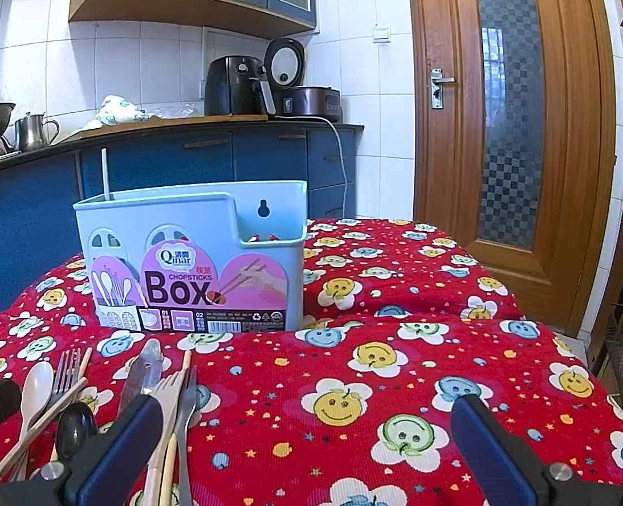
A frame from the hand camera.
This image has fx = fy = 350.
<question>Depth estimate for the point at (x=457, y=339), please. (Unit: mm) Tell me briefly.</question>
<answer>The camera is separated from the point at (x=457, y=339) by 234 mm.</answer>
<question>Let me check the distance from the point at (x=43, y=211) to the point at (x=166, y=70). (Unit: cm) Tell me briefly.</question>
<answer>Measured in 3D, the distance from the point at (x=43, y=211) to the point at (x=166, y=70) is 94.6 cm.</answer>
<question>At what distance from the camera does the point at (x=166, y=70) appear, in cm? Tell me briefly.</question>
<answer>The estimated depth of the point at (x=166, y=70) from the camera is 123.3 cm.</answer>
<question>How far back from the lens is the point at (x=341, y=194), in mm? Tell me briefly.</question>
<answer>From the lens, the point at (x=341, y=194) is about 1549 mm away.</answer>
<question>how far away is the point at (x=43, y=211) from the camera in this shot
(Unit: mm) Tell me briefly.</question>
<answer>The depth of the point at (x=43, y=211) is 570 mm.</answer>
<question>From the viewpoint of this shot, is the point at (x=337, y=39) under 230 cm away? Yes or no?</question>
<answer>Yes</answer>
